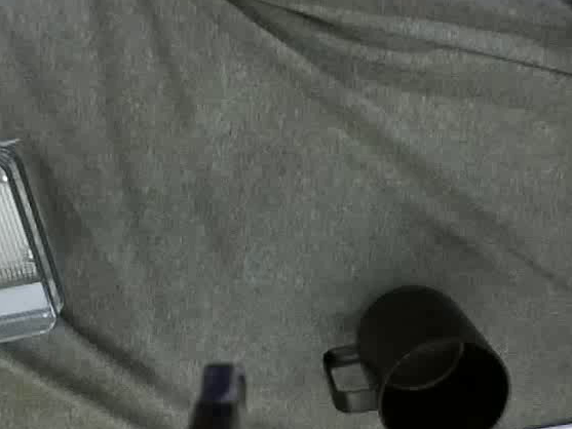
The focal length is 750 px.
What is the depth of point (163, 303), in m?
0.53
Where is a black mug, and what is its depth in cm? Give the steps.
Position in the image: (431, 373)
Edges: (380, 417), (472, 325)
Size in pixels = sqrt((472 - 380)^2 + (417 - 325)^2) = 130 px
Actual size: about 8.7 cm
Distance = focal length * actual size / size in pixels = 750 * 8.7 / 130 = 50.2 cm
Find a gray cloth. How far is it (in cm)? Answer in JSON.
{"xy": [332, 121], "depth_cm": 48.6}
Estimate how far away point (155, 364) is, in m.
0.55
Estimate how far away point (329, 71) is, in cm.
47.2
